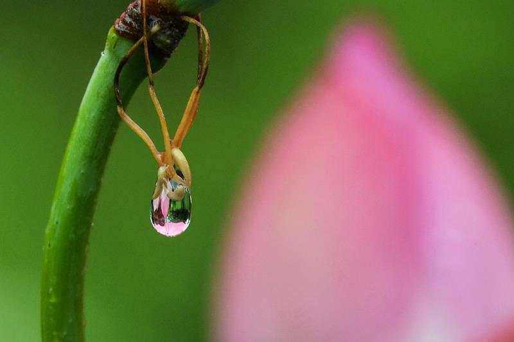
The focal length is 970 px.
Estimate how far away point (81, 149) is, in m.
0.137
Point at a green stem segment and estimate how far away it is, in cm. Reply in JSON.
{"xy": [82, 193], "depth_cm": 13.7}
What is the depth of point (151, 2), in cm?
13.8
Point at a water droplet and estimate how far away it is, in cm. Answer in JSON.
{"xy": [171, 210], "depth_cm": 14.7}
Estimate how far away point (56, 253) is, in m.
0.138
